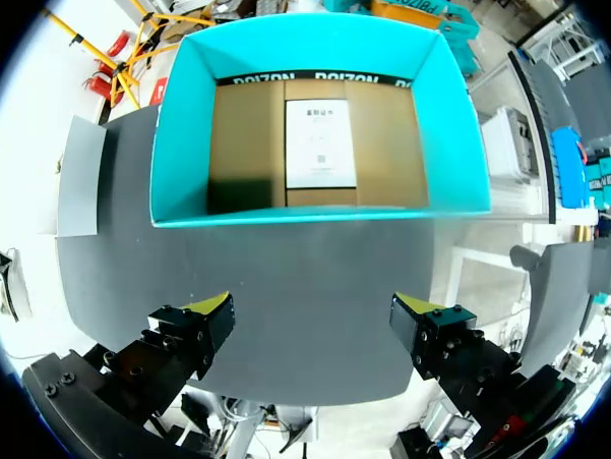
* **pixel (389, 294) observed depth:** 35.1 centimetres.
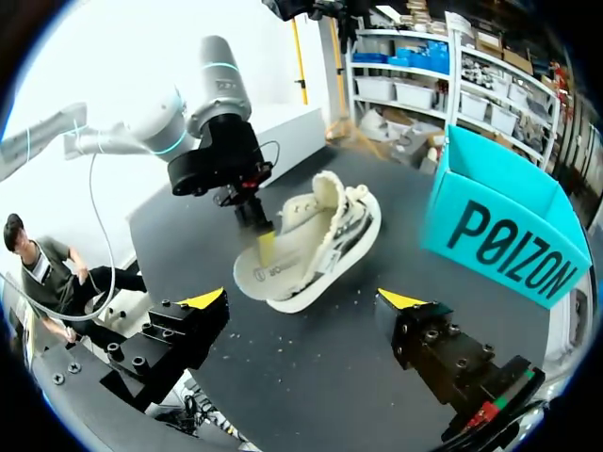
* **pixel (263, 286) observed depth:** 22.2 centimetres.
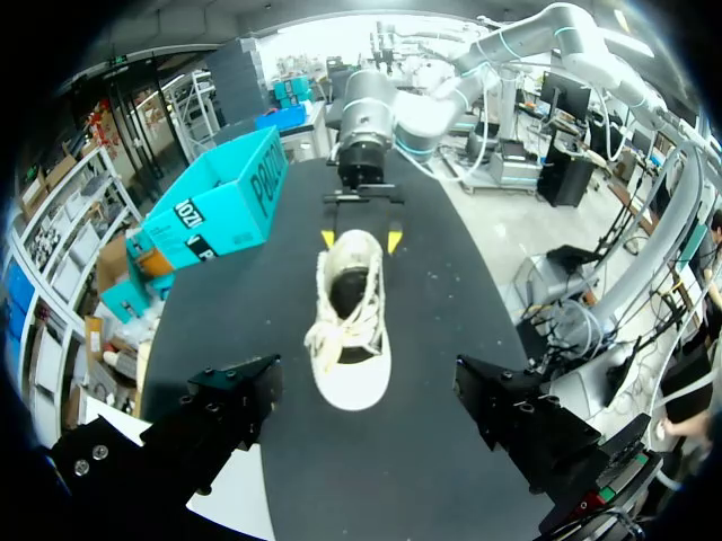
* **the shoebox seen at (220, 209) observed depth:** 37.2 centimetres.
